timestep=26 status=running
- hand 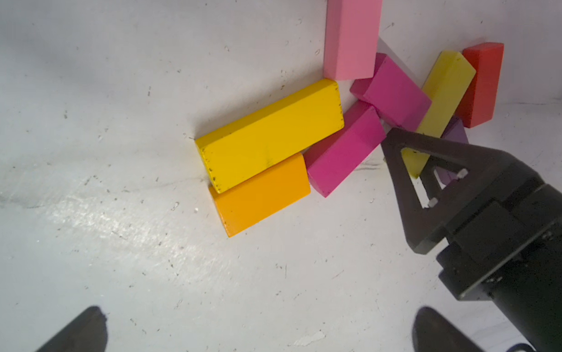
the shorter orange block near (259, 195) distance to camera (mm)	186
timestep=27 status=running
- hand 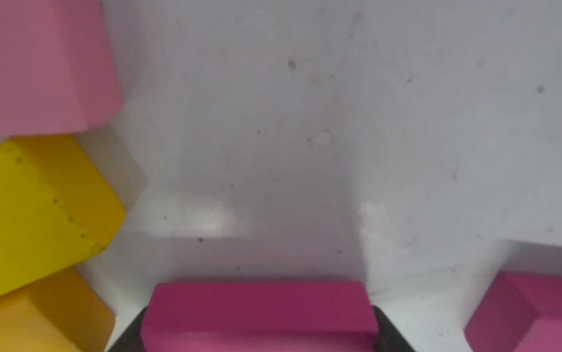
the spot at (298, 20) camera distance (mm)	61
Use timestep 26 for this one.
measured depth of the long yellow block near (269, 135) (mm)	174
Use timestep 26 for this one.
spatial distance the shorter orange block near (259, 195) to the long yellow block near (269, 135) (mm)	35
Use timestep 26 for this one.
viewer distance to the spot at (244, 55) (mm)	164
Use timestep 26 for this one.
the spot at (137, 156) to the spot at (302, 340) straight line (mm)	214
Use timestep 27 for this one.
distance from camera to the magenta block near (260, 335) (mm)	82
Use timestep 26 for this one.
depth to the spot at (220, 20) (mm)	151
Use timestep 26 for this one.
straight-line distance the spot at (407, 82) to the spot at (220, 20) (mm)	128
